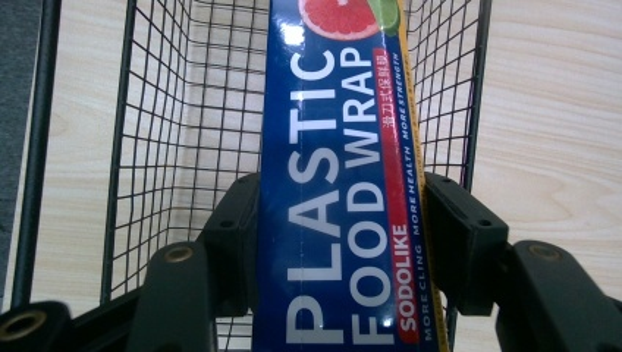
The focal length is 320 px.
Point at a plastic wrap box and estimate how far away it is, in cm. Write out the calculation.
Position in the image: (341, 182)
Edges: (261, 176), (423, 176)
Span in the image = 423 - 261 = 162 px
Actual span ≈ 4.2 cm
Depth = focal length · actual span / span in the image = 320 · 4.2 / 162 = 8.3 cm
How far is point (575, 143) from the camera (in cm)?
23.2
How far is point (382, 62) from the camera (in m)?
0.090
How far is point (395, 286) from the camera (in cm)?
7.4
